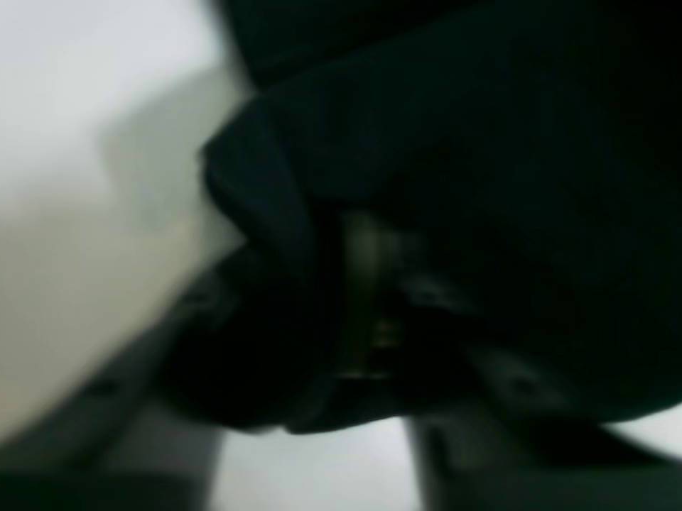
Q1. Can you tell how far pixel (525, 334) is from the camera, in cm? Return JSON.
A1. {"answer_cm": 14.6}

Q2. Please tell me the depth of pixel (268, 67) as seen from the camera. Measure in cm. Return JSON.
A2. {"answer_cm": 12.1}

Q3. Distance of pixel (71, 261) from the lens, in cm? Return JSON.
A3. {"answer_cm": 11.1}

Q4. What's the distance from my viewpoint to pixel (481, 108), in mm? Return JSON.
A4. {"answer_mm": 142}

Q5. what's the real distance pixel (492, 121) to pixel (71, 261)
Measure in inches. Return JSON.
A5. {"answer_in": 5.8}

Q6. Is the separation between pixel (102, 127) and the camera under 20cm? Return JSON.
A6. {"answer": true}

